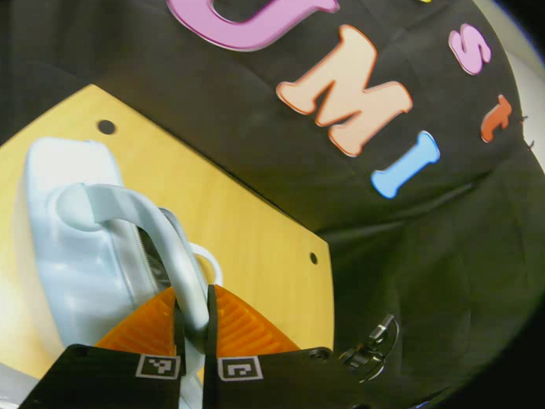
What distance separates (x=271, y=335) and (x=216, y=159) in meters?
0.698

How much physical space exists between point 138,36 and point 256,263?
0.735m

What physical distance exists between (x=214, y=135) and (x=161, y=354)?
658 mm

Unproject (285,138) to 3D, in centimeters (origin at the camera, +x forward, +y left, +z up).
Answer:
(63.8, -4.1, 19.5)

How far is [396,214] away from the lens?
0.884m

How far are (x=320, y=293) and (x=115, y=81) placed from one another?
1042 millimetres

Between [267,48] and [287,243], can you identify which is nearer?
[267,48]

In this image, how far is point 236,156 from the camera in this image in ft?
2.336

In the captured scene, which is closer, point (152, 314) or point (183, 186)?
point (152, 314)

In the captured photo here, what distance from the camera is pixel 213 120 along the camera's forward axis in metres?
0.610

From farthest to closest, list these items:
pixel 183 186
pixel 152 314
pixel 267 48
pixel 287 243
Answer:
pixel 287 243 → pixel 183 186 → pixel 267 48 → pixel 152 314

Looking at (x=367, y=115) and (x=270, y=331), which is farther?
(x=367, y=115)

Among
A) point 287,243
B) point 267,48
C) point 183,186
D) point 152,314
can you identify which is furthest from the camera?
point 287,243

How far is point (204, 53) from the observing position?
0.435m

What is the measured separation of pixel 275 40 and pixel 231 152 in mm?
383

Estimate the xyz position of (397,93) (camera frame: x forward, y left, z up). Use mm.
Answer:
(495, -322, 280)

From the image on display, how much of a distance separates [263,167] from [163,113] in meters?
0.343

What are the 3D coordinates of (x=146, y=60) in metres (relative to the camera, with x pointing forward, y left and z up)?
(0.445, 0.275, 0.392)

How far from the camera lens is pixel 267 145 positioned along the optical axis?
0.668m

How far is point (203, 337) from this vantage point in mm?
95

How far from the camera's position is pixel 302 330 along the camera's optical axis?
69.5cm

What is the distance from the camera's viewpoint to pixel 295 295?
76.6 cm

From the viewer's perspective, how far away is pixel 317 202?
861 millimetres
